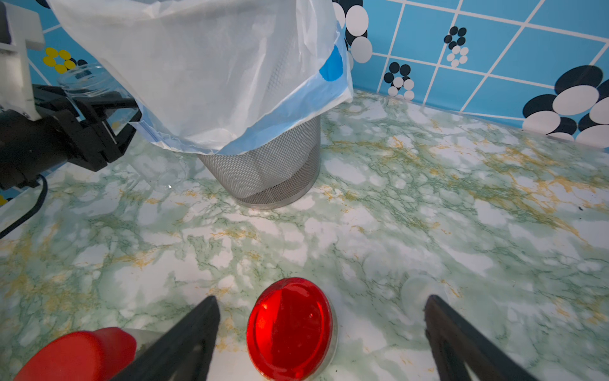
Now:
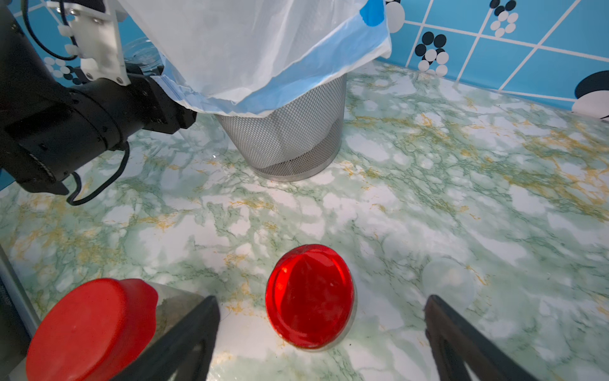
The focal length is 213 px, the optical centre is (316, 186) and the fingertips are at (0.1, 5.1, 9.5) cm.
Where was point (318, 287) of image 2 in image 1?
[297, 321]
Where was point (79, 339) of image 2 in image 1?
out of view
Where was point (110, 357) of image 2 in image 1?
out of view
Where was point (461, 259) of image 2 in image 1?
[436, 274]
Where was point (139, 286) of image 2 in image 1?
[115, 336]
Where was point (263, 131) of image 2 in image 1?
[242, 165]
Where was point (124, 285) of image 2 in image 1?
[99, 337]
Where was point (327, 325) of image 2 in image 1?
[307, 358]
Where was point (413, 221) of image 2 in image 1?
[390, 240]
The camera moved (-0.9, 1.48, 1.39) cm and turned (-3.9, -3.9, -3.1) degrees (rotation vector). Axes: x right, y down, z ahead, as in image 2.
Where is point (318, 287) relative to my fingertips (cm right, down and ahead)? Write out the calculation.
In image 1: (297, 321)
Lens distortion: small, but non-square pixels can throw off triangulation
Depth by eye ≈ 14.8 cm
Right of the camera ≈ 0.2 cm
Down from the camera ≈ 6.6 cm
Offset = (right, down, depth) - fingertips = (0.2, 6.6, 14.8) - (0.1, 5.1, 9.5) = (0.1, 1.5, 5.3) cm
If I closed now, would that point be between the fingertips? no
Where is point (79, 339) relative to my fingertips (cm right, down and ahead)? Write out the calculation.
In image 1: out of view, so can't triangulate
Depth by eye ≈ 14.5 cm
Right of the camera ≈ -16.2 cm
Down from the camera ≈ 9.7 cm
Offset = (right, down, depth) - fingertips = (-16.2, 9.7, 14.5) - (0.1, 5.1, 9.5) = (-16.3, 4.6, 5.0) cm
If I closed now, would that point be between the fingertips? no
